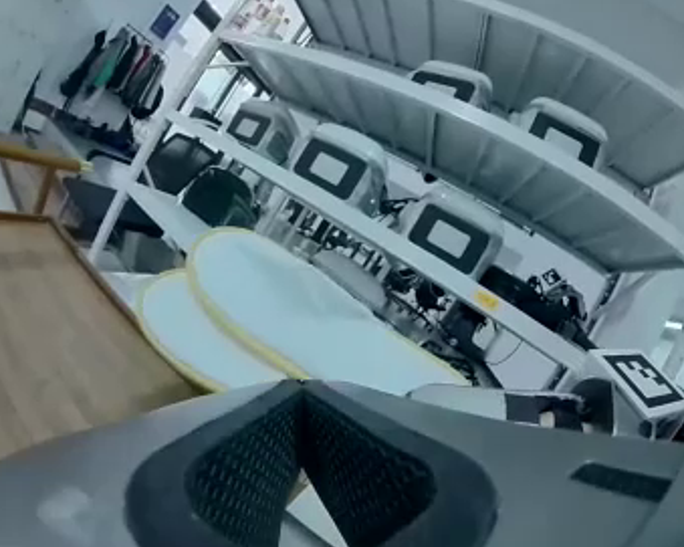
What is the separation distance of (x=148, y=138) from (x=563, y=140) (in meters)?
1.556

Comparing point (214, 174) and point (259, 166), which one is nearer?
point (259, 166)

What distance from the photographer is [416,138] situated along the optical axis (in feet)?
3.890

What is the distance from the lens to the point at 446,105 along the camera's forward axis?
78.0cm

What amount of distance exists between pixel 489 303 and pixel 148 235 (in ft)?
5.260

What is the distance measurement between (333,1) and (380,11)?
0.247 m

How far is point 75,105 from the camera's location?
2.552 m

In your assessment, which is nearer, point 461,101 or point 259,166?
point 461,101

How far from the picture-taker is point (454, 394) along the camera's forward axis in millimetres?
175

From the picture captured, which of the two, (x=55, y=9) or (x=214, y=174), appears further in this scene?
(x=55, y=9)

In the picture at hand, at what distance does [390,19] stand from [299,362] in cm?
146.0

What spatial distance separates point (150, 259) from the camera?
176.4 centimetres

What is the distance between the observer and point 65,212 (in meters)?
1.352

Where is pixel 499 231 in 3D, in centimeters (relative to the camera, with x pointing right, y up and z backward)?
(50.2, 12.5, -93.4)

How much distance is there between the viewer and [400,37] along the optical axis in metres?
1.166

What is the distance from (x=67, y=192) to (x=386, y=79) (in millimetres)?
1603

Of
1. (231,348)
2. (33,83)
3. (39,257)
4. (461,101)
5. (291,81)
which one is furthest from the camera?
(33,83)

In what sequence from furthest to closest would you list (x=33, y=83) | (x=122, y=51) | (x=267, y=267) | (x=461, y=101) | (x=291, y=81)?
(x=122, y=51) → (x=33, y=83) → (x=291, y=81) → (x=461, y=101) → (x=267, y=267)

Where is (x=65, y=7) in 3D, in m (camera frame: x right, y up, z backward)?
(-2.774, 2.706, -1.650)

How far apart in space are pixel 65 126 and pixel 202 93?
2.583 m

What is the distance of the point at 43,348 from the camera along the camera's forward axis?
26.4 cm

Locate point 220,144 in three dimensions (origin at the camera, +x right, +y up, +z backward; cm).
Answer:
(-42.3, 45.6, -96.4)

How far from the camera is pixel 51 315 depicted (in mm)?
308
